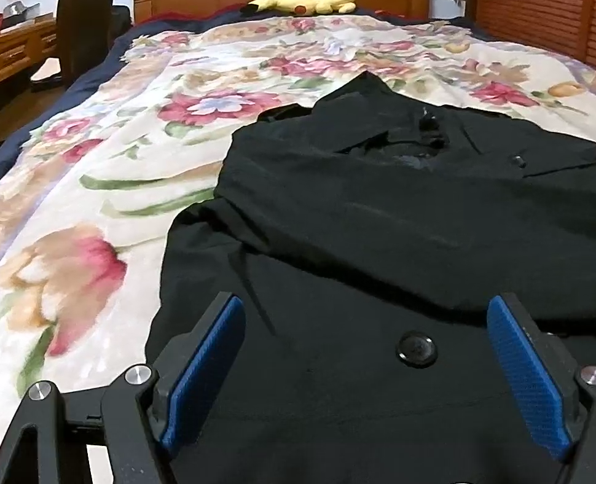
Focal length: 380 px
depth of the spot at x=437, y=403 (millimetres): 174
estimated depth of the spot at x=388, y=324 (millimetres): 221
farther object (the spot at x=260, y=14 | the floral cream blanket located at x=142, y=134): spot at x=260, y=14
the spot at x=195, y=455 depth estimate (millimetres): 159
nearer the camera, the spot at x=69, y=215 or the spot at x=587, y=307: spot at x=587, y=307
camera depth of the spot at x=108, y=179 (millimetres): 406
